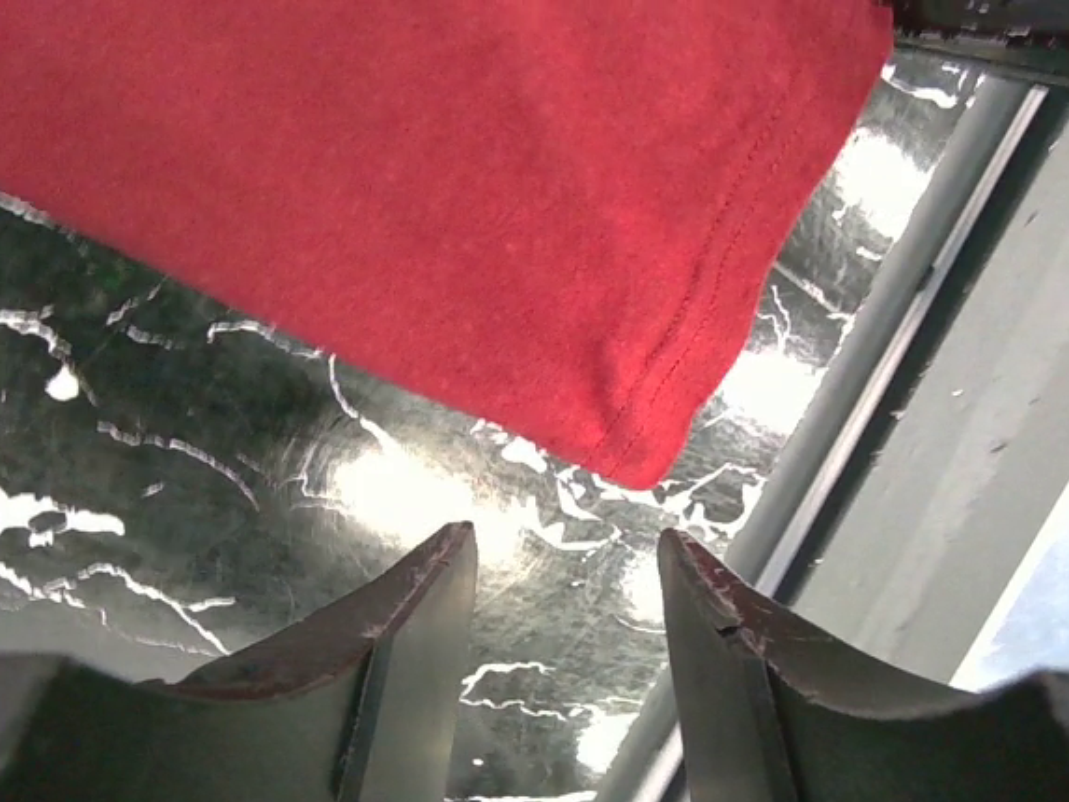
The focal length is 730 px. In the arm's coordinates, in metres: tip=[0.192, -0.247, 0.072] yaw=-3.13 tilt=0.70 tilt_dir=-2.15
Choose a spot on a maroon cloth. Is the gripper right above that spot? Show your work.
Maroon cloth: at (525, 206)
Going straight down, the gripper lands at: (471, 462)
Offset right in the image ~ 0.009 m
Offset up in the image ~ 0.068 m
Image right, in the arm's axes = (cos(yaw), sin(yaw)) = (cos(-3.13), sin(-3.13)) = (-1.000, -0.012)
Image up, in the arm's axes = (-sin(yaw), cos(yaw)) = (0.012, -1.000)
Move = offset right * image right + offset up * image up = 0.009 * (-1.000, -0.012) + 0.068 * (0.012, -1.000) = (-0.008, -0.068) m
Target = tip + move = (0.192, -0.247) + (-0.008, -0.068) = (0.184, -0.315) m
Distance to move = sqrt((-0.008)**2 + (-0.068)**2) = 0.068 m
Lined up (within 0.02 m)? 0.068 >= 0.02, so no
